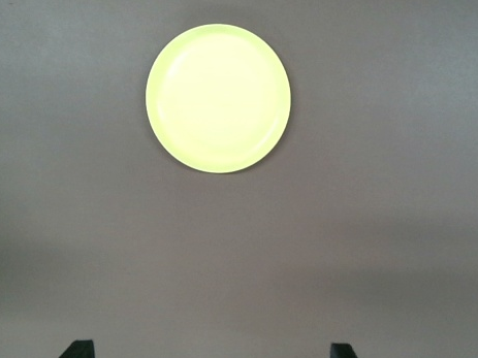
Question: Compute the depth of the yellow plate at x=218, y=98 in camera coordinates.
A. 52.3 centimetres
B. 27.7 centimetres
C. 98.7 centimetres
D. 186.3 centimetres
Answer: A

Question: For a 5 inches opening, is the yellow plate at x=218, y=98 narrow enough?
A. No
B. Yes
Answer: A

